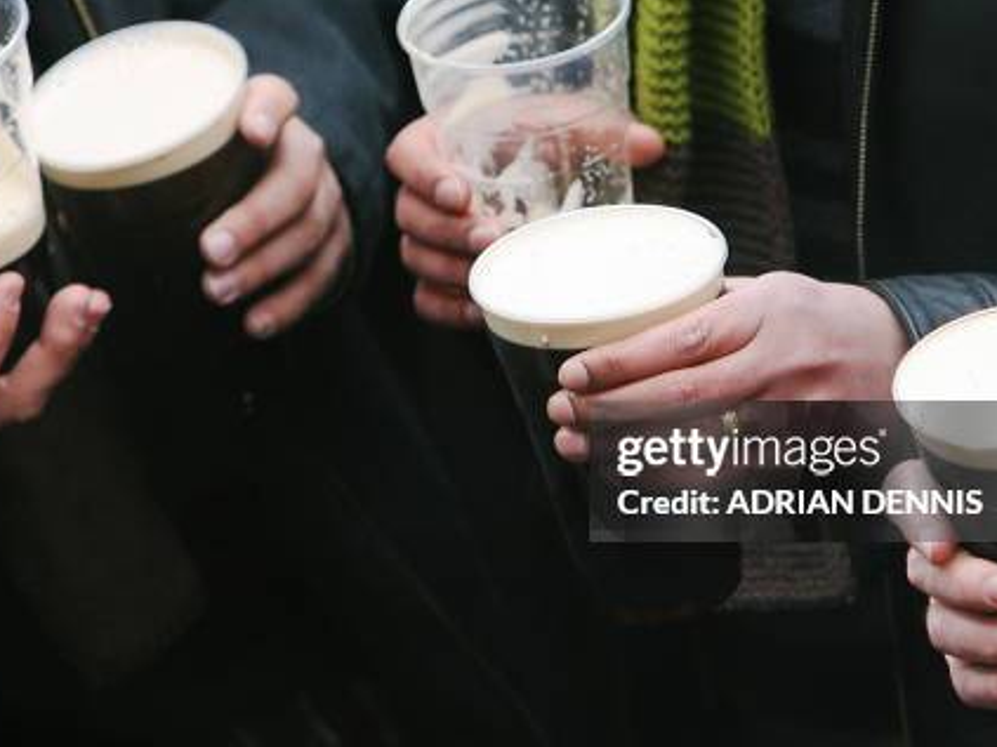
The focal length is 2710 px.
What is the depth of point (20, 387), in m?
1.116
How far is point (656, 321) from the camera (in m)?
0.959
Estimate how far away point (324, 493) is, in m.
1.333
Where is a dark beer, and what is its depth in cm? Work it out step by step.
Location: (154, 210)
Edges: (130, 27), (187, 460)
Apparent size = √((187 − 130)² + (460 − 27)²) = 437 px
True size ≈ 18.3 cm
Depth = focal length × true size ÷ apparent size = 2710 × 18.3 ÷ 437 = 113.5 cm
